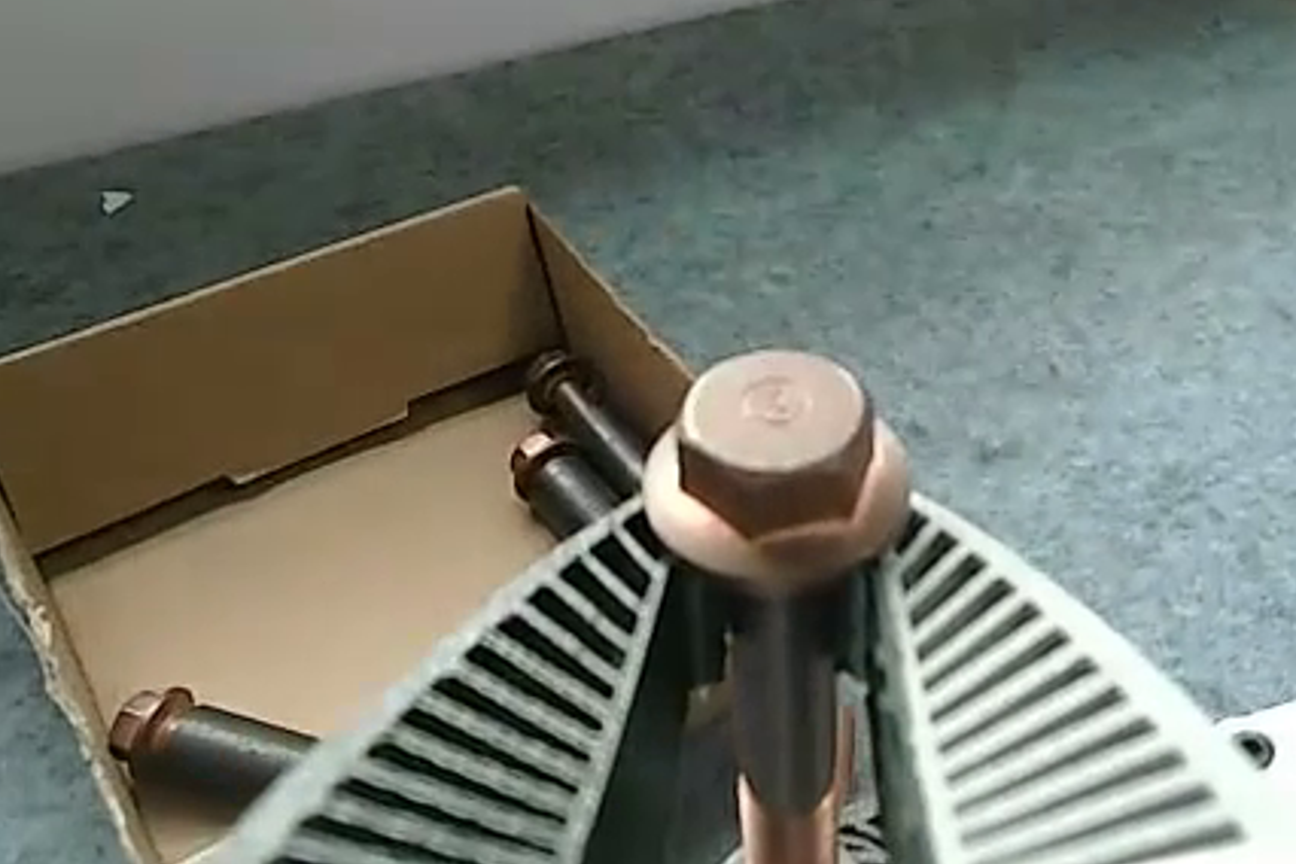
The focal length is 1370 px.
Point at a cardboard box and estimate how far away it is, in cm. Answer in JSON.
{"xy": [244, 497], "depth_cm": 36.6}
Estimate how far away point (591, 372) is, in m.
0.399
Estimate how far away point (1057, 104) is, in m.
0.559
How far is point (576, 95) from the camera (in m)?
0.534
